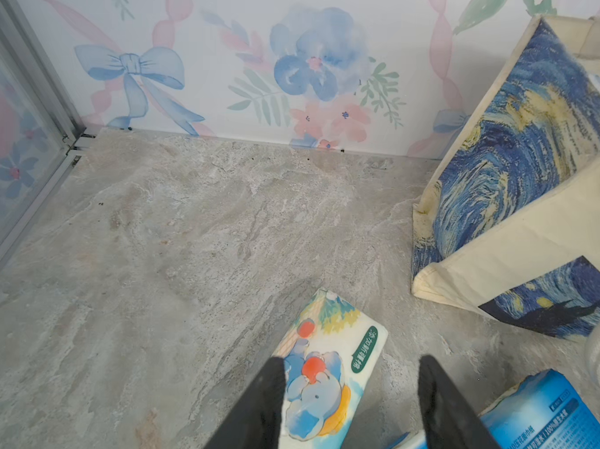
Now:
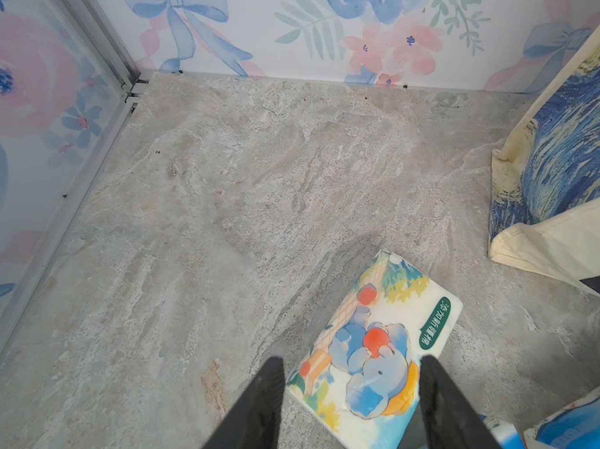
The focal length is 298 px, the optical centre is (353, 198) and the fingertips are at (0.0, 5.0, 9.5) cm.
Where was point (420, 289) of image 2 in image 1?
[352, 321]
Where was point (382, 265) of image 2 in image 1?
[319, 301]
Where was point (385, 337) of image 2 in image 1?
[321, 365]
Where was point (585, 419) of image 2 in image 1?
[486, 420]
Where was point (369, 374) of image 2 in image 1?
[307, 399]
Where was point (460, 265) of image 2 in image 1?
[388, 302]
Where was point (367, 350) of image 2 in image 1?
[305, 377]
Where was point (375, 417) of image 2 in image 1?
[312, 438]
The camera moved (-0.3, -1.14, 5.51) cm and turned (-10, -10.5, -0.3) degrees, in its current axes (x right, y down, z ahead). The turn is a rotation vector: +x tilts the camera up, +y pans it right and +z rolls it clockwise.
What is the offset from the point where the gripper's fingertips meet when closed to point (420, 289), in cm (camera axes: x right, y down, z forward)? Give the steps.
Same point in image 1: (352, 321)
Lens distortion: small, but non-square pixels can throw off triangulation
Depth by eye ~ 26.4 cm
Right of the camera ~ 6.0 cm
Down from the camera ~ 7.6 cm
Offset = (right, down, depth) - fingertips = (6.0, 7.6, 26.4) - (0.0, 5.0, 9.5) = (6.0, 2.6, 16.9) cm
Would closing now pinch that exact spot? no
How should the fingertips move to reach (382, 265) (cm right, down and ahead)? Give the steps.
Same point in image 1: (319, 301)
Lens distortion: small, but non-square pixels can throw off triangulation
Depth by eye ~ 27.5 cm
Right of the camera ~ 2.7 cm
Down from the camera ~ 5.8 cm
Offset = (right, down, depth) - fingertips = (2.7, 5.8, 27.5) - (0.0, 5.0, 9.5) = (2.7, 0.8, 18.0) cm
Would closing now pinch that exact spot? no
